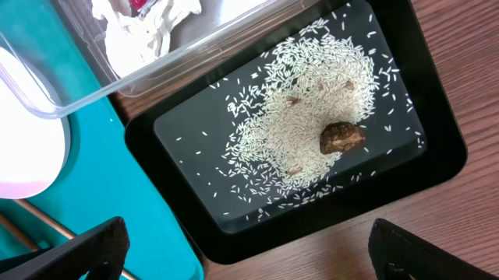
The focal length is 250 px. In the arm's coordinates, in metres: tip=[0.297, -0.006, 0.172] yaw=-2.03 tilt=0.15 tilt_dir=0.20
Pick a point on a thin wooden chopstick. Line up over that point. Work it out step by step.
Thin wooden chopstick: at (25, 204)
Going straight down, the gripper lands at: (263, 120)
Gap right in the image ≈ -0.314 m
Gap up in the image ≈ -0.126 m
Image right, in the arm's axes = (cos(yaw), sin(yaw)) = (cos(-2.03), sin(-2.03)) = (-0.443, -0.896)
Image up, in the arm's axes = (-sin(yaw), cos(yaw)) = (0.896, -0.443)
Move = gap right × image right + gap up × image up = -0.314 × (-0.443, -0.896) + (-0.126) × (0.896, -0.443) = (0.026, 0.337) m
Target = tip + move = (0.297, -0.006) + (0.026, 0.337) = (0.323, 0.331) m
Length of the move = √(0.026² + 0.337²) = 0.338 m
Lined up to begin with (within 0.02 m)? 0.338 ≥ 0.02, so no
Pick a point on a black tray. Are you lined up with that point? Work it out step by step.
Black tray: at (231, 238)
Going straight down, the gripper lands at: (263, 120)
Gap right in the image ≈ -0.036 m
Gap up in the image ≈ -0.148 m
Image right, in the arm's axes = (cos(yaw), sin(yaw)) = (cos(-2.03), sin(-2.03)) = (-0.443, -0.896)
Image up, in the arm's axes = (-sin(yaw), cos(yaw)) = (0.896, -0.443)
Move = gap right × image right + gap up × image up = -0.036 × (-0.443, -0.896) + (-0.148) × (0.896, -0.443) = (-0.117, 0.098) m
Target = tip + move = (0.297, -0.006) + (-0.117, 0.098) = (0.180, 0.092) m
Length of the move = √((-0.117)² + 0.098²) = 0.153 m
Lined up (within 0.02 m)? 0.153 ≥ 0.02, so no
